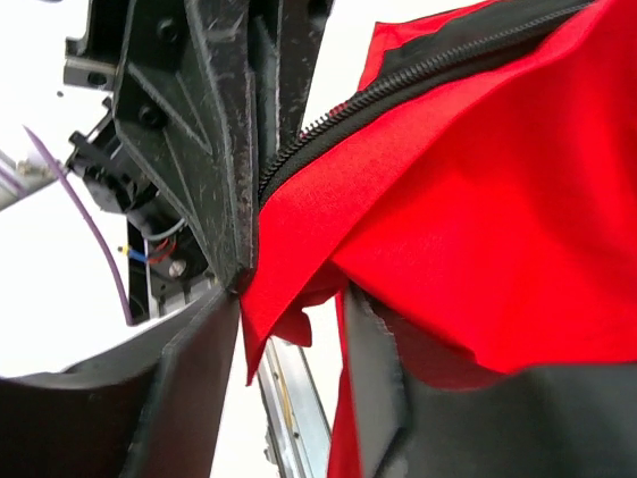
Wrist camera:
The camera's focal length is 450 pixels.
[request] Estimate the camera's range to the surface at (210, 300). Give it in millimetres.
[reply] 120 millimetres, roughly.
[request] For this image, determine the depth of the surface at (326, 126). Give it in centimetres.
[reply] It's roughly 11.6 centimetres from the lens.
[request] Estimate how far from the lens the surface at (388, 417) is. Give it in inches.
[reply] 3.3 inches.
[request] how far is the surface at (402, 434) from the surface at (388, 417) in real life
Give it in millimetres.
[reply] 11 millimetres or so.
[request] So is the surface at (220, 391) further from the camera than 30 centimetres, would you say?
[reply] No.
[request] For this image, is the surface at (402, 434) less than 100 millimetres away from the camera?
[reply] Yes.
